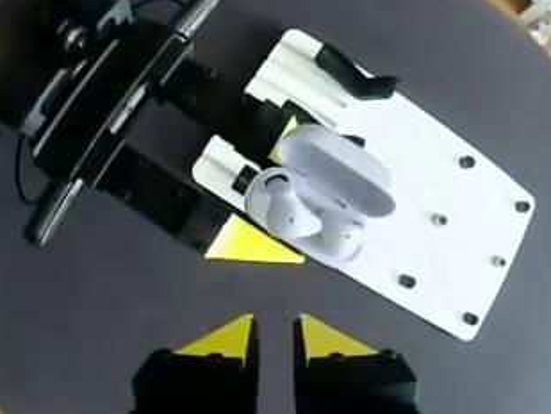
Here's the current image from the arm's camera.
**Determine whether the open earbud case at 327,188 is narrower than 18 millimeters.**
no

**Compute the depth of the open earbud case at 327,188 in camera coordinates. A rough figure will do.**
Depth: 14 centimeters.

